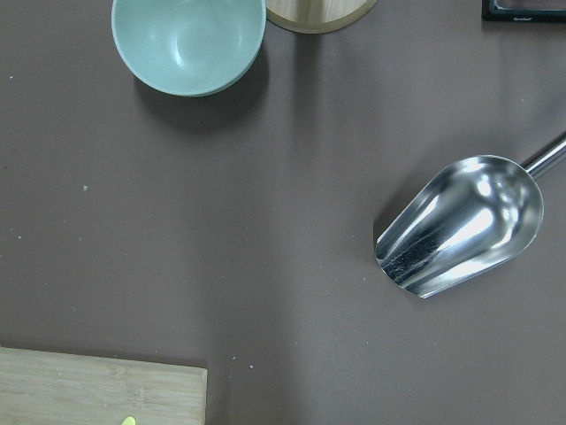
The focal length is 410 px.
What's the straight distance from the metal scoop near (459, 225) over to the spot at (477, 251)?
Just about 27 millimeters.
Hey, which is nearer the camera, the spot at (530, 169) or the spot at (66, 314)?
Closer: the spot at (530, 169)
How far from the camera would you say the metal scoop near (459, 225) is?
I'd say 360 millimeters.
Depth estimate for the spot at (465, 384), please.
388 millimeters, roughly.
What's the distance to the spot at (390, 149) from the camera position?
Roughly 389 millimeters from the viewpoint.
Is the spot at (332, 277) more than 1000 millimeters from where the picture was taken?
No.
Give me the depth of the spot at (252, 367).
It's about 403 millimeters away.
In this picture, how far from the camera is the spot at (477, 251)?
358 millimeters or so.
